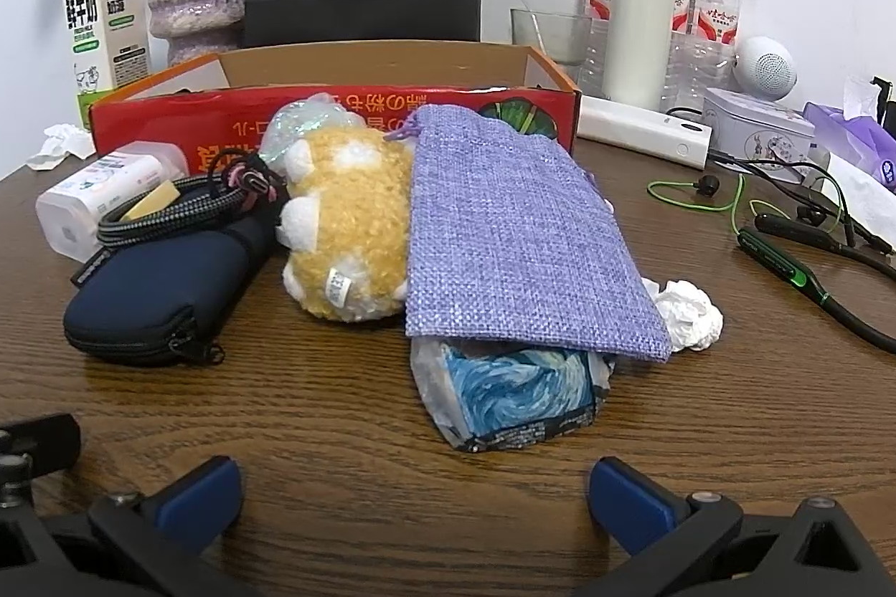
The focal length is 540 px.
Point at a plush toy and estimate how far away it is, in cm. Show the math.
Position in the image: (343, 231)
Edge pixels: (281, 220), (409, 226)
Apparent size = sqrt((409 - 281)^2 + (226 - 220)^2) = 128 px
True size: about 4.7 cm
Distance from the camera = focal length * true size / apparent size = 540 * 4.7 / 128 = 19.8 cm
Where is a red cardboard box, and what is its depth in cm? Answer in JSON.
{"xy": [211, 101], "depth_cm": 29.0}
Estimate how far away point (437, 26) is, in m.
0.466
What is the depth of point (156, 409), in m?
0.177
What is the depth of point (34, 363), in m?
0.195
